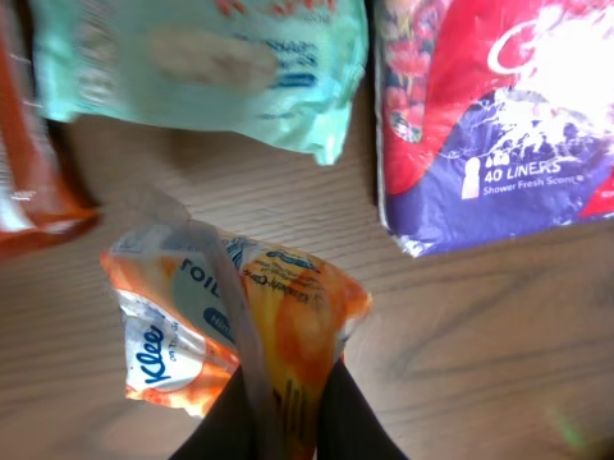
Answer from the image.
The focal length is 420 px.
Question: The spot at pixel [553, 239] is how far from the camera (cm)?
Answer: About 24.3 cm.

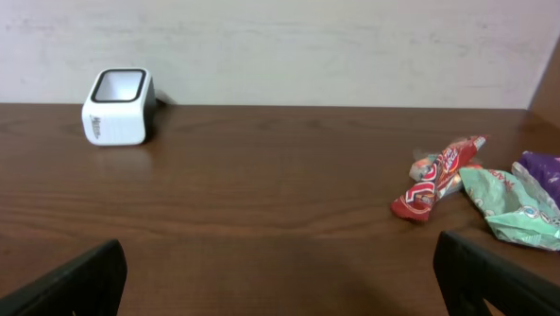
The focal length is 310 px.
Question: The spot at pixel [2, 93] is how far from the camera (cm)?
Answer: About 56.8 cm.

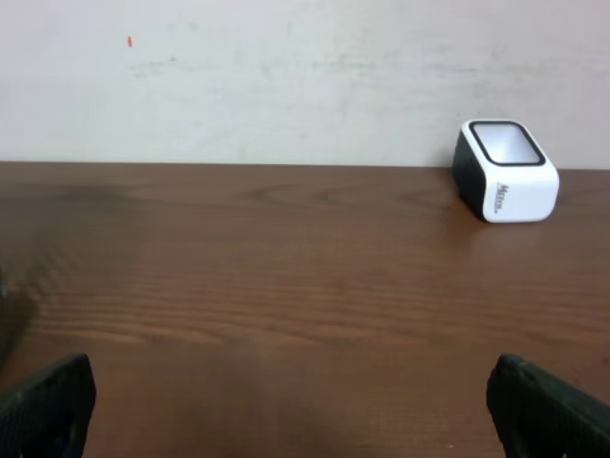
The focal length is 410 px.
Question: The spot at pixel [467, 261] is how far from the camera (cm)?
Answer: About 41.5 cm.

